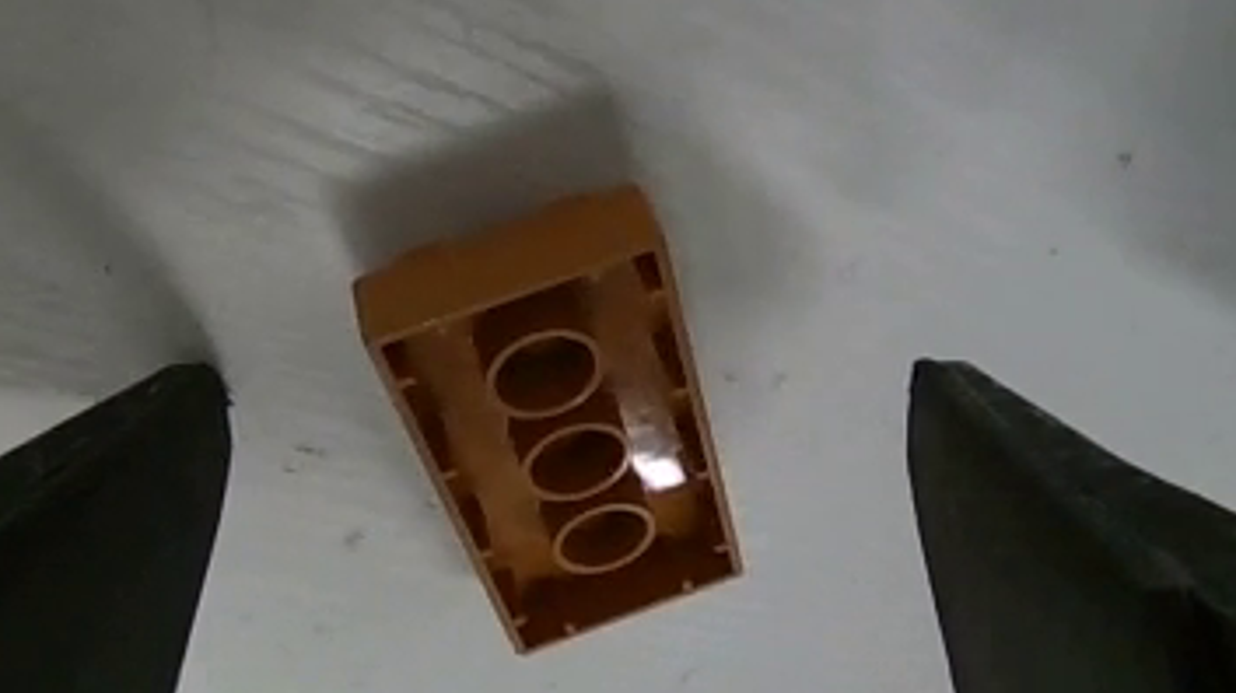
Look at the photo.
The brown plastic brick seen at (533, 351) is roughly 3.1 centimeters across.
